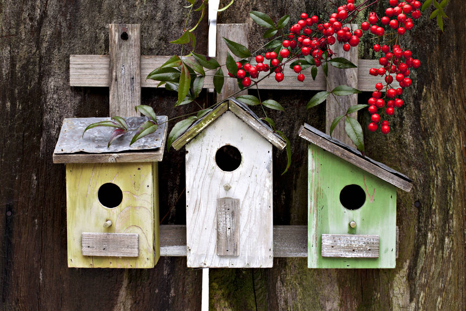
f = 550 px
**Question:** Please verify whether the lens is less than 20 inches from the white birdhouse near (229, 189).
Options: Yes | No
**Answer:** No

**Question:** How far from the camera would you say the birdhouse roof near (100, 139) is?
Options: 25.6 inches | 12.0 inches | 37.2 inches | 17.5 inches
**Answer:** 25.6 inches

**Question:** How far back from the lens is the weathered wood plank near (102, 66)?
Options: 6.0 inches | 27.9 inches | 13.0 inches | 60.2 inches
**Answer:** 27.9 inches

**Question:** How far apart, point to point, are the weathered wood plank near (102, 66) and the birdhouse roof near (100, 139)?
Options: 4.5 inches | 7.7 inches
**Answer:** 4.5 inches

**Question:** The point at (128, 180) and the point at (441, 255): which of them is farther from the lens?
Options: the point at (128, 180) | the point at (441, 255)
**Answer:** the point at (441, 255)

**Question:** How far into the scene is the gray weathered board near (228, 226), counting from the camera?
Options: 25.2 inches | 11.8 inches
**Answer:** 25.2 inches

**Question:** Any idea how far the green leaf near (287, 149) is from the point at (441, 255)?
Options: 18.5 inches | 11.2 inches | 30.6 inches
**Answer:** 11.2 inches

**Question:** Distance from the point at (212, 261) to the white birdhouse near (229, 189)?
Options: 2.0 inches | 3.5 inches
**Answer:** 3.5 inches

